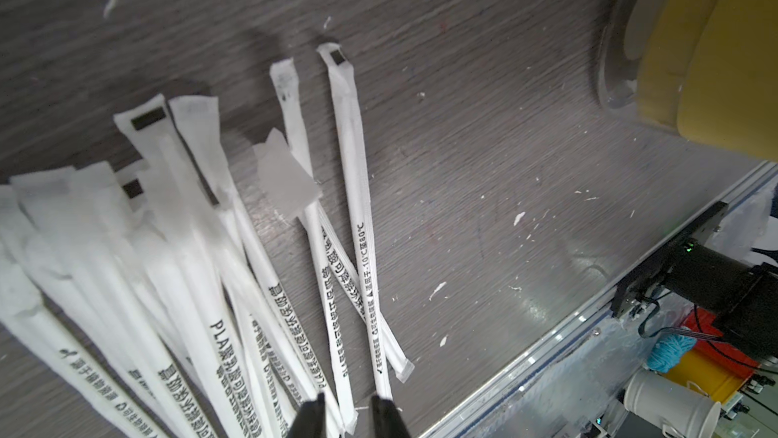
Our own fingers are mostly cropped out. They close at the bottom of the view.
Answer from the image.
Determine how far the end effector tips are from the yellow storage container at pixel (735, 47). I need it in centimetres. Use a full sentence.

The straight-line distance between the gripper tips and the yellow storage container at pixel (735, 47) is 21.7 centimetres.

